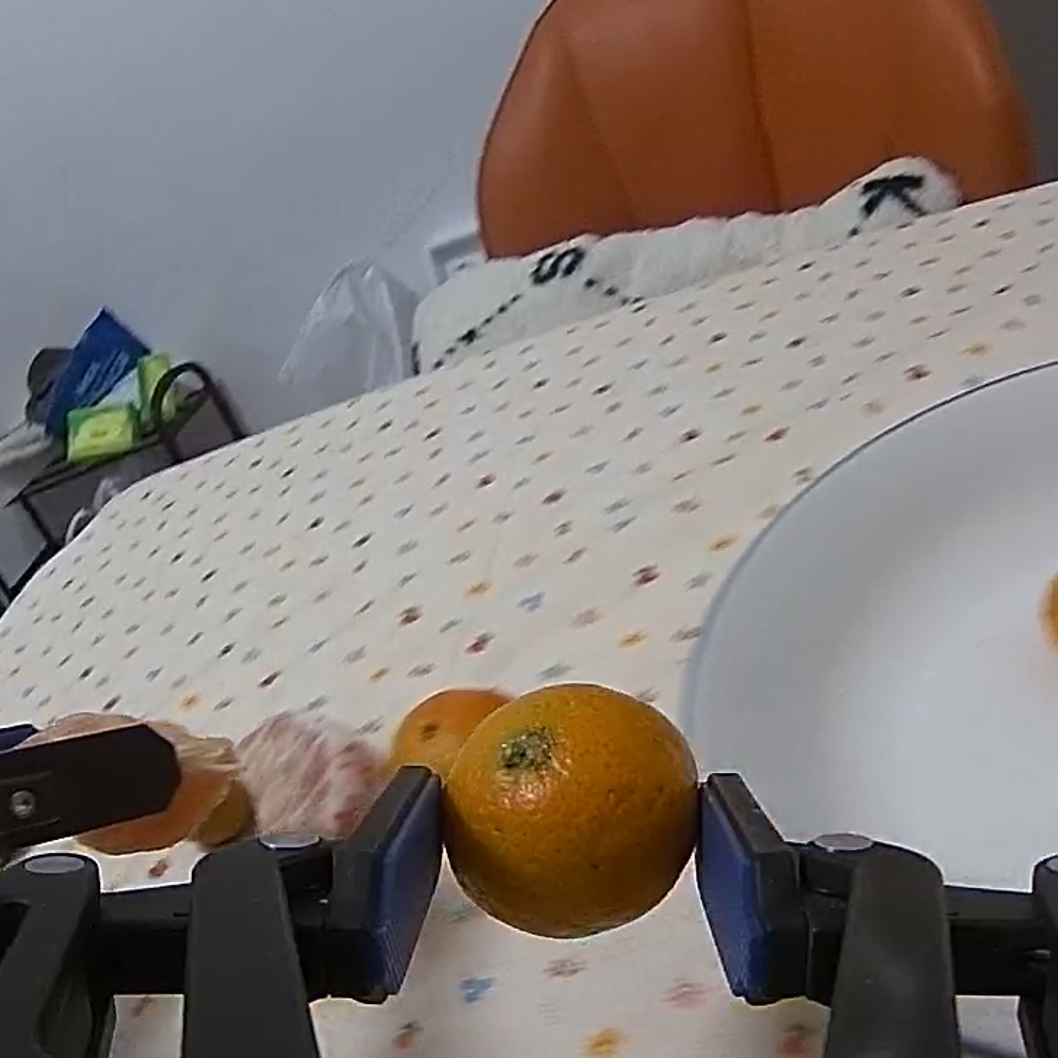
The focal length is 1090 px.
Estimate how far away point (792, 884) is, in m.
0.10
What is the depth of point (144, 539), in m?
0.55
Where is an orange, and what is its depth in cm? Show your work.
Location: (570, 807)
Edges: (571, 685), (571, 935)
Span in pixels = 935 - 685 = 250 px
True span ≈ 3.0 cm
Depth = focal length × true span / span in pixels = 1090 × 3.0 / 250 = 13.1 cm
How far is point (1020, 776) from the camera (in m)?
0.21
